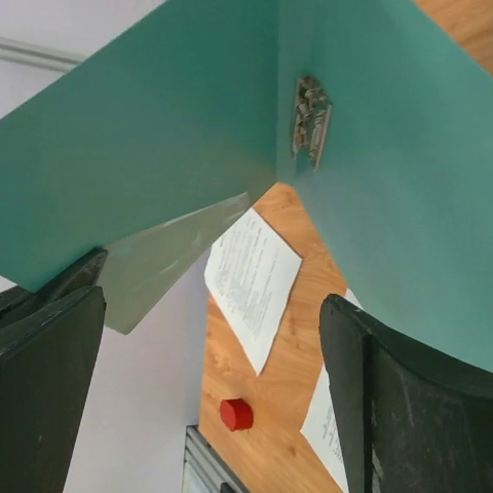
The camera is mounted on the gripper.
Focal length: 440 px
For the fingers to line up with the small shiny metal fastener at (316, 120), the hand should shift 2.9 inches right.
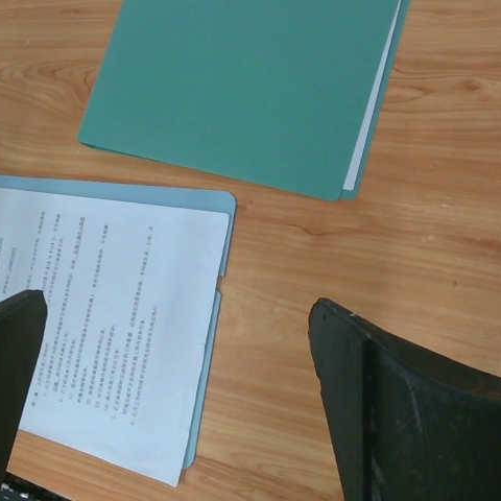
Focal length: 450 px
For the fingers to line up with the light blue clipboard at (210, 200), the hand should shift 0.8 inches right.
